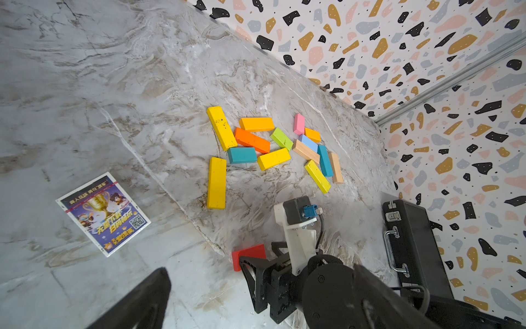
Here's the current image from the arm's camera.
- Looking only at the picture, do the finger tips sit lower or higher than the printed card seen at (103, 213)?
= lower
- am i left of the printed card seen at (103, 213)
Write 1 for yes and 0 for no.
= 0
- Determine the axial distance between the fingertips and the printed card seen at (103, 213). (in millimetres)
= 129
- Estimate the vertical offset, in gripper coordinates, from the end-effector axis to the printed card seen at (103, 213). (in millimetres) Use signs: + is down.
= 66
